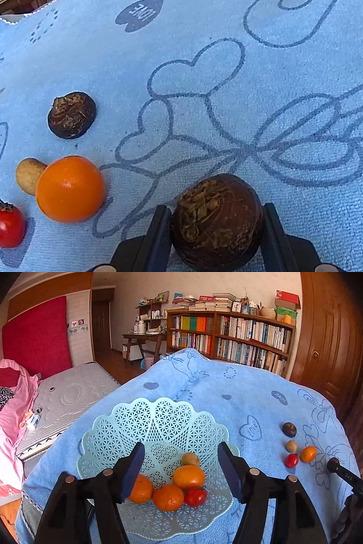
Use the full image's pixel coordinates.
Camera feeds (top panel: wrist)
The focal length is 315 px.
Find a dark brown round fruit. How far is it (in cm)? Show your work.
Location: (218, 223)
Opposite edges: (171, 224), (262, 224)
Span in the image = 262 - 171 = 91 px
True span ≈ 3.3 cm
Distance = focal length * true span / span in the image = 315 * 3.3 / 91 = 11.4 cm
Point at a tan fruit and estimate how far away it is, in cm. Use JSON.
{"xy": [29, 175], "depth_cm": 18.1}
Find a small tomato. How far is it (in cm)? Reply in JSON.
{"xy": [5, 224], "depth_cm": 15.7}
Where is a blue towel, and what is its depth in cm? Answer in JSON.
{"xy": [320, 82], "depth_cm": 18.6}
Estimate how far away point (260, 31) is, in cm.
23.7
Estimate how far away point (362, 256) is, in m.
0.113
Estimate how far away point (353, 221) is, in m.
0.124
